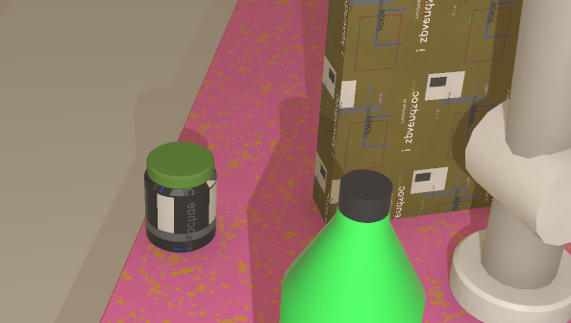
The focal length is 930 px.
Q: How far into the scene is the jar located at (180, 197), counting from the camera in meters?
A: 0.906 metres.
Q: i need the depth for point (145, 236)
Give it in meters.
A: 0.970 metres.
Q: camera distance: the box located at (414, 79) less than point (307, 145)?
A: Yes.
Q: What distance separates point (21, 215) from the camera in meters?
A: 2.334 metres.
Q: Checking: how far is point (553, 230) from my camera right now in meters?
A: 0.812 metres.
Q: Would you say point (149, 191) sits under 0.44 metres away from the camera?
A: No.
Q: Camera distance of point (558, 316) in meters?
A: 0.870 metres.
